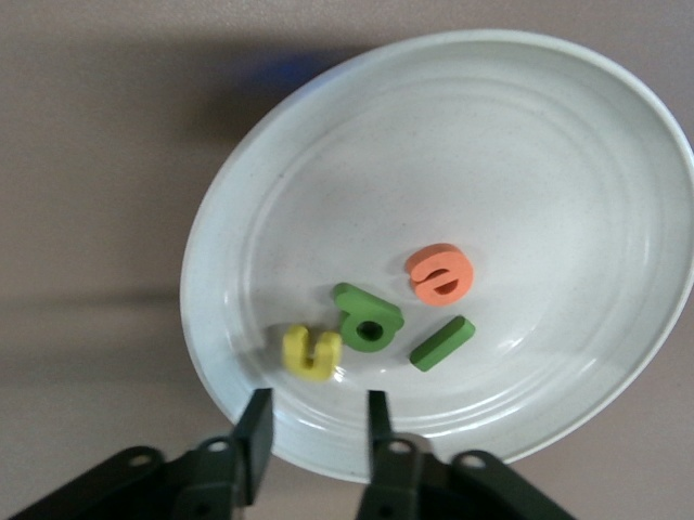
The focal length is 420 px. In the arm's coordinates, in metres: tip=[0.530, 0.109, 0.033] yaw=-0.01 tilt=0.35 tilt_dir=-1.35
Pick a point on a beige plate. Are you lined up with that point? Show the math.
Beige plate: at (607, 142)
Going straight down, the gripper lands at: (319, 374)
Error right in the picture: about 0.108 m
Error up in the picture: about 0.097 m
Picture right, in the arm's axes = (cos(yaw), sin(yaw)) = (cos(-0.01), sin(-0.01)) = (1.000, -0.010)
Picture up, in the arm's axes = (-sin(yaw), cos(yaw)) = (0.010, 1.000)
Move = error right * picture right + error up * picture up = 0.108 * (1.000, -0.010) + 0.097 * (0.010, 1.000) = (0.109, 0.096) m
Goal = tip + move = (0.530, 0.109) + (0.109, 0.096) = (0.639, 0.205) m
Length of the move = sqrt(0.109^2 + 0.096^2) = 0.145 m
Lined up (within 0.02 m)? 0.145 >= 0.02, so no
